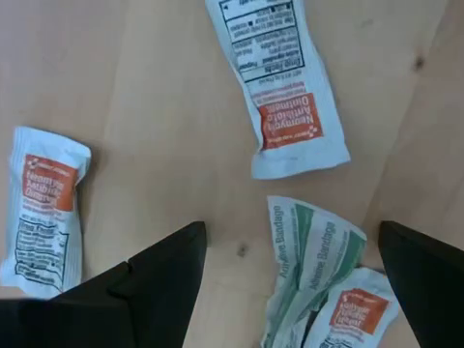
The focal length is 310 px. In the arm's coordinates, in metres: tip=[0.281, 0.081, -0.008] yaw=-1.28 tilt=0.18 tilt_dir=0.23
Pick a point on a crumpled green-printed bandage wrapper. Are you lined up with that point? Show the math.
Crumpled green-printed bandage wrapper: at (309, 253)
Spot straight below the gripper: (290, 232)
Gap right in the picture: about 0.006 m
Gap up in the picture: about -0.007 m
Picture right, in the arm's axes = (cos(yaw), sin(yaw)) = (cos(-1.28), sin(-1.28)) = (0.287, -0.958)
Picture up, in the arm's axes = (-sin(yaw), cos(yaw)) = (0.958, 0.287)
Move = gap right * picture right + gap up * picture up = 0.006 * (0.287, -0.958) + (-0.007) * (0.958, 0.287) = (-0.005, -0.008) m
Target = tip + move = (0.281, 0.081) + (-0.005, -0.008) = (0.276, 0.073) m
Distance to move = sqrt((-0.005)^2 + (-0.008)^2) = 0.009 m
Lined up (within 0.02 m)? 0.009 < 0.02, so yes
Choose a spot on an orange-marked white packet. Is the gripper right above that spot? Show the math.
Orange-marked white packet: at (363, 311)
Spot straight below the gripper: (290, 232)
Gap right in the picture: about 0.026 m
Gap up in the picture: about -0.029 m
Picture right, in the arm's axes = (cos(yaw), sin(yaw)) = (cos(-1.28), sin(-1.28)) = (0.287, -0.958)
Picture up, in the arm's axes = (-sin(yaw), cos(yaw)) = (0.958, 0.287)
Move = gap right * picture right + gap up * picture up = 0.026 * (0.287, -0.958) + (-0.029) * (0.958, 0.287) = (-0.020, -0.033) m
Target = tip + move = (0.281, 0.081) + (-0.020, -0.033) = (0.261, 0.048) m
Distance to move = sqrt((-0.020)^2 + (-0.033)^2) = 0.039 m
Lined up (within 0.02 m)? 0.039 >= 0.02, so no
